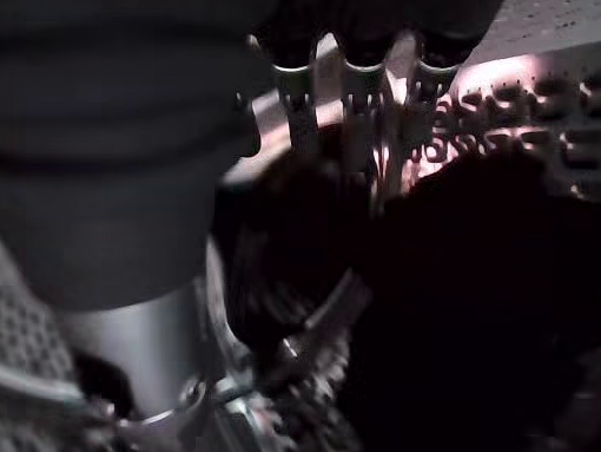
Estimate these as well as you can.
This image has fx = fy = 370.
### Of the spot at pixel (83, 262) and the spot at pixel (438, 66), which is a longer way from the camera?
The spot at pixel (438, 66).

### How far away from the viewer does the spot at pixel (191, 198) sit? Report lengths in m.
0.068 m.

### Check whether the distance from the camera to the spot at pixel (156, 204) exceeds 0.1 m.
No.

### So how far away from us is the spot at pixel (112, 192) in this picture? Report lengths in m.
0.059 m.

